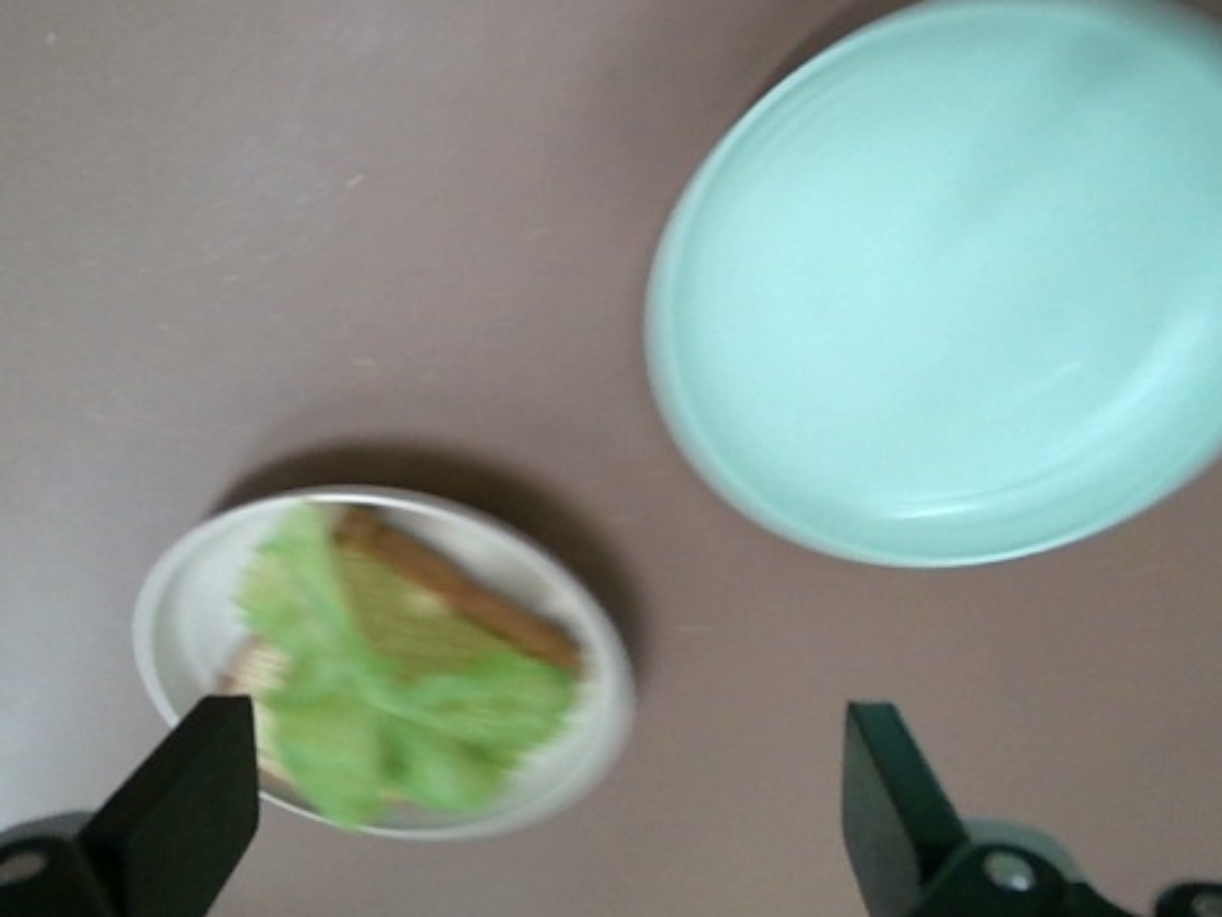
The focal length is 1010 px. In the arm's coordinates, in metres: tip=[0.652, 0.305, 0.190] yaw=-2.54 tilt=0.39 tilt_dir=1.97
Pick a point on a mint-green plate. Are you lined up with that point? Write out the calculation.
Mint-green plate: at (987, 278)
Going straight down, the gripper lands at: (634, 255)
Error right in the picture ~ 0.117 m
Error up in the picture ~ -0.005 m
Picture right, in the arm's axes = (cos(yaw), sin(yaw)) = (cos(-2.54), sin(-2.54)) = (-0.824, -0.566)
Picture up, in the arm's axes = (-sin(yaw), cos(yaw)) = (0.566, -0.824)
Move = error right * picture right + error up * picture up = 0.117 * (-0.824, -0.566) + (-0.005) * (0.566, -0.824) = (-0.099, -0.062) m
Target = tip + move = (0.652, 0.305) + (-0.099, -0.062) = (0.553, 0.243) m
Length of the move = sqrt((-0.099)**2 + (-0.062)**2) = 0.117 m
Lined up (within 0.02 m)? 0.117 >= 0.02, so no
